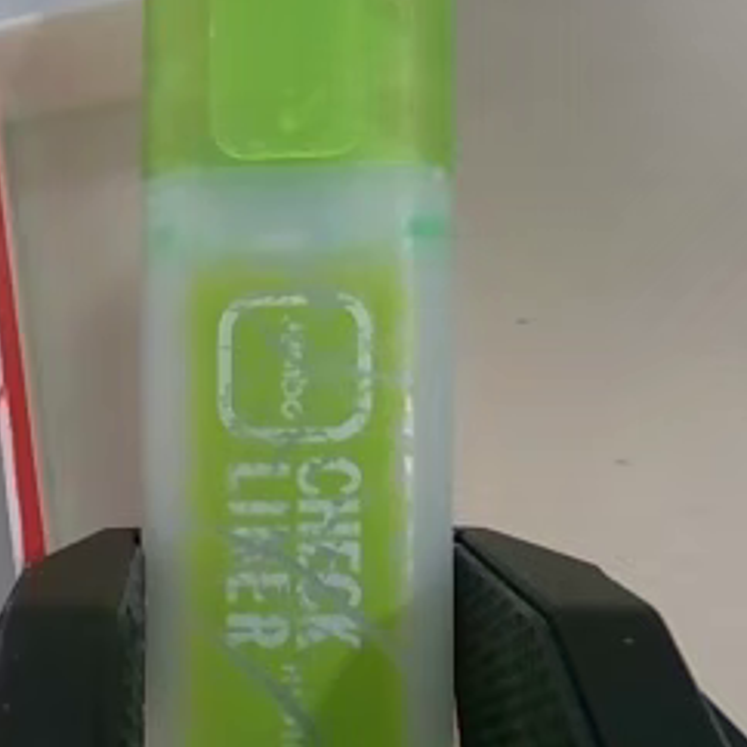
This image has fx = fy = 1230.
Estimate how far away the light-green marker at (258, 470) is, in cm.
9.4
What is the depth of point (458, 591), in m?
0.094
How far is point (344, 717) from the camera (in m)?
0.091
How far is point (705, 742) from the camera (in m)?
0.068
